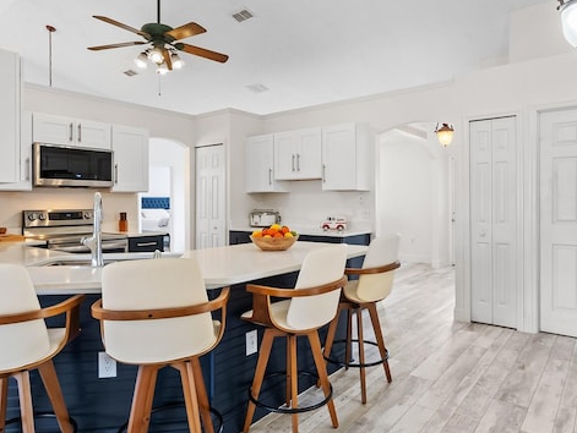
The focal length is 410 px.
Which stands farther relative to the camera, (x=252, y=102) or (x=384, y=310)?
(x=252, y=102)

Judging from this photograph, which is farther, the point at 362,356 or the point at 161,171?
the point at 161,171

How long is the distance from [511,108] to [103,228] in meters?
4.84

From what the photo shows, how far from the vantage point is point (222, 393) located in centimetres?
213

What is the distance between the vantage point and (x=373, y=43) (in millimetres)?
4960

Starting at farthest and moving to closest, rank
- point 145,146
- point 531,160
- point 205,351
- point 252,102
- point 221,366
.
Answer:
point 252,102, point 145,146, point 531,160, point 221,366, point 205,351

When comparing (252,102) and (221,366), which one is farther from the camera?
(252,102)

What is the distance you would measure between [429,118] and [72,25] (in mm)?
4736

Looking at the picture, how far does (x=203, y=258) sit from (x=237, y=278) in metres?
0.62

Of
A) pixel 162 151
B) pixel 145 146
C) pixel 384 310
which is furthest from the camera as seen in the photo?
pixel 162 151

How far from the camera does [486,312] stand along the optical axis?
3.91 metres

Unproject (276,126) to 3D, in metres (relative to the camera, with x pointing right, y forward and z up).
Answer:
(-0.18, 6.12, 1.37)

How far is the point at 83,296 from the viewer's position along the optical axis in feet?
6.44

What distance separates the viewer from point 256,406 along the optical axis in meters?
2.28

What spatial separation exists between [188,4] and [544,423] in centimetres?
504

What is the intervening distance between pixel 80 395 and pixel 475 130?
3.80 metres

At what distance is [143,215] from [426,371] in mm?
8658

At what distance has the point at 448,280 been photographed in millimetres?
6095

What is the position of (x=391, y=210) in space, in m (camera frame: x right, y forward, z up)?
(2.18, 8.44, 0.12)

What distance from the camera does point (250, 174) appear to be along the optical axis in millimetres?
5983

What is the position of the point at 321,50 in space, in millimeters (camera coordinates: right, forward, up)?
(447, 5300, 2212)

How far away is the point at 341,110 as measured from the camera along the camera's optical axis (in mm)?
5427

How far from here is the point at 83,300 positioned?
1979 millimetres
